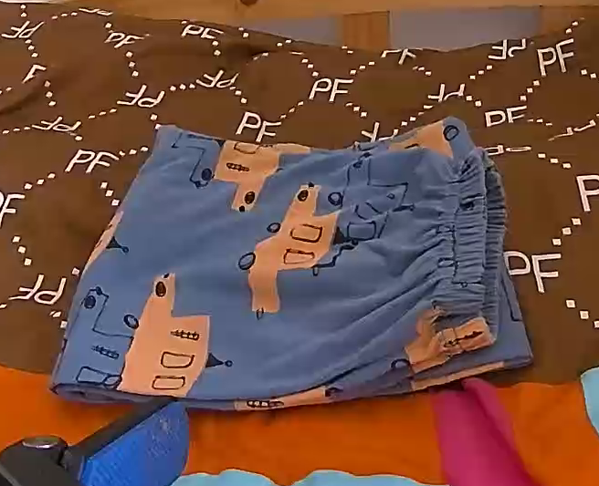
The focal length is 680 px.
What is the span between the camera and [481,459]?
246mm

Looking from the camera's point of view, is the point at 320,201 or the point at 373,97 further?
the point at 373,97

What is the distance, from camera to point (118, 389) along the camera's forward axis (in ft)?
1.023

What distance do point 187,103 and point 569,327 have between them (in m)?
0.359

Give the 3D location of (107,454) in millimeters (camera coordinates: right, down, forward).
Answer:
(-31, 33, 102)

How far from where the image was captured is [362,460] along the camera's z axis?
0.267m

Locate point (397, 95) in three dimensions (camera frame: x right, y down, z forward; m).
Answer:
(0.080, -0.123, 0.556)

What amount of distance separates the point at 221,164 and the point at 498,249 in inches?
7.36

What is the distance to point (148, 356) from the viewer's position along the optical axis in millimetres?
326

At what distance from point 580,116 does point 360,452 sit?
1.044ft

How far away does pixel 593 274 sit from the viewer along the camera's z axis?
1.077 ft

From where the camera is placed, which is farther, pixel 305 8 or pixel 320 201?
pixel 305 8

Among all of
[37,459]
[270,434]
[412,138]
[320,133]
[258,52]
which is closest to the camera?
[37,459]

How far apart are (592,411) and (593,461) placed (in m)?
0.036

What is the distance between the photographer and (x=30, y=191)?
439 mm

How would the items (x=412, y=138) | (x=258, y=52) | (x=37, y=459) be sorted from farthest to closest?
1. (x=258, y=52)
2. (x=412, y=138)
3. (x=37, y=459)

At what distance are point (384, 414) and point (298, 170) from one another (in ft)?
0.537

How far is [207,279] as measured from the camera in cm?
35.6

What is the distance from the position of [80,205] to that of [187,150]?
0.272 feet

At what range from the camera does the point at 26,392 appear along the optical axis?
338mm

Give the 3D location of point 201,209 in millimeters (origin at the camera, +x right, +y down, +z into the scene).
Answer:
(-57, -19, 394)

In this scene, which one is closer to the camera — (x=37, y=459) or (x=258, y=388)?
(x=37, y=459)

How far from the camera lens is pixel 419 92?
0.557 meters
